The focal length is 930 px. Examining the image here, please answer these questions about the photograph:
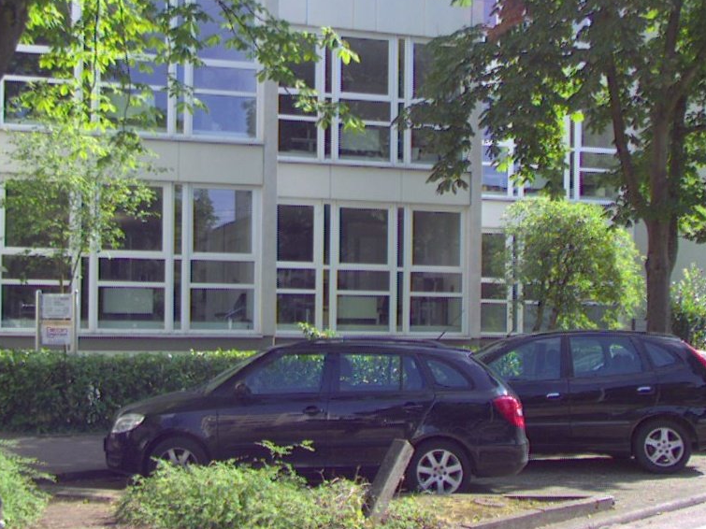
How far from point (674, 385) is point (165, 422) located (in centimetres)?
584

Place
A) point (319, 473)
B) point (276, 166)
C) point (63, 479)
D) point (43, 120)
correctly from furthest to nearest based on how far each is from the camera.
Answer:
point (276, 166) → point (43, 120) → point (63, 479) → point (319, 473)

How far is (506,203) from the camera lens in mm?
26901

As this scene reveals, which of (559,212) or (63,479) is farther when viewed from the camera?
(559,212)

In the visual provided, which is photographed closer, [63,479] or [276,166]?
[63,479]

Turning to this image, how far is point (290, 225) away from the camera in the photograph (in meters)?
26.9

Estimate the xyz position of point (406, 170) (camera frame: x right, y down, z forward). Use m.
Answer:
(1.14, -2.02, 21.50)

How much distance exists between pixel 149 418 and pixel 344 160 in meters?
12.9

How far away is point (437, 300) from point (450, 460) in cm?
1486

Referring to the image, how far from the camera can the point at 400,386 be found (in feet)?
28.9

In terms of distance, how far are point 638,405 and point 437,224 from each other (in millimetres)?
13062

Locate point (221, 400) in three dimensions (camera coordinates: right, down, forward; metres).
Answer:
(-1.26, 1.24, 8.70)

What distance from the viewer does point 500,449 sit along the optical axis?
878 cm

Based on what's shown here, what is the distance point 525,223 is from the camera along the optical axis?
82.0 ft

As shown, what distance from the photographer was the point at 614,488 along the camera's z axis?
9.45 meters

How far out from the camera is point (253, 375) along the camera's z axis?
395 inches

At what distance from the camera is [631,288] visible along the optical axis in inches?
1113

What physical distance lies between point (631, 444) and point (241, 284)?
9.22 m

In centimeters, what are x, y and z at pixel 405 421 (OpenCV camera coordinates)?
(47, 141, 871)

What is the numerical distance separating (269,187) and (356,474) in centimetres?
1052

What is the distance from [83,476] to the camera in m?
9.47

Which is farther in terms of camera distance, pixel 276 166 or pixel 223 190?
pixel 223 190

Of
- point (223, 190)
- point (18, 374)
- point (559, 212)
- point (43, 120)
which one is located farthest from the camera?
point (559, 212)
